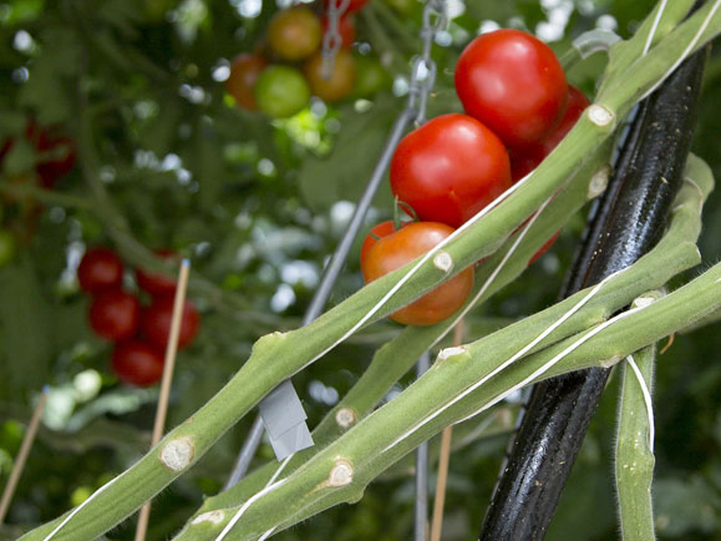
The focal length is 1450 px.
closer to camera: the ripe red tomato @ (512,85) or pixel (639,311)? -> It looks like pixel (639,311) is nearer.
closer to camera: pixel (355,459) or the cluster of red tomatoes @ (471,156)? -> It looks like pixel (355,459) is nearer.
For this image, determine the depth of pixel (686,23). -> The camera is 31.0 in from pixel (686,23).
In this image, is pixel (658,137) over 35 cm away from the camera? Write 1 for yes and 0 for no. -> 1
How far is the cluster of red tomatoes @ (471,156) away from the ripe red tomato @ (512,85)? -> Looks like 2.0 in.
